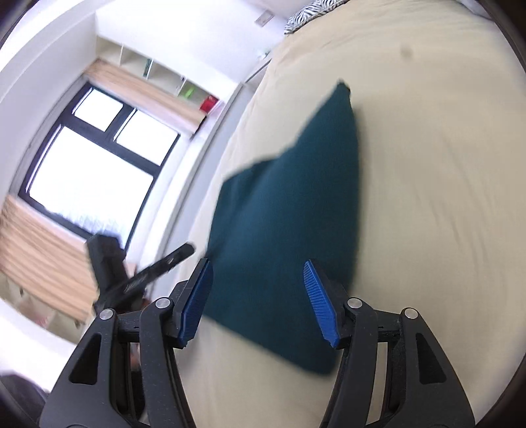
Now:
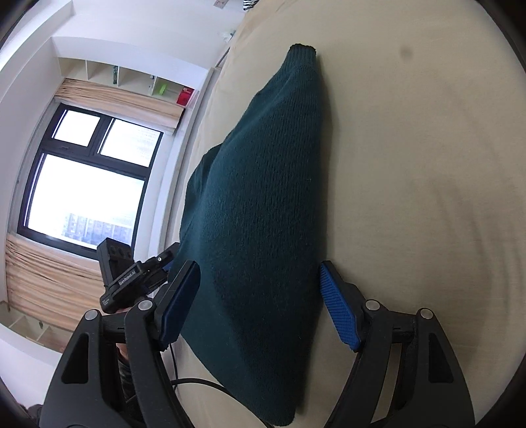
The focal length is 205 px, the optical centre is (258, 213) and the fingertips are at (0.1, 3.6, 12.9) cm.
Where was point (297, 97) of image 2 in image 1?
[339, 129]
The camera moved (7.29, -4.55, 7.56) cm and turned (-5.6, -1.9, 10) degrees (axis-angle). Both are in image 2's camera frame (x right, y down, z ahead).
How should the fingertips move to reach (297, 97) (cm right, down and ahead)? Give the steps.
Match in image 1: (339, 129)
Lens distortion: too large to triangulate
Depth ≈ 13.8 cm
Right of the camera ≈ 3.0 cm
Down from the camera ≈ -8.9 cm
Offset = (right, down, depth) - fingertips = (3.0, -8.9, 13.8) - (0.1, 3.6, 12.9) = (2.9, -12.5, 0.9) cm
Between the fingers? no
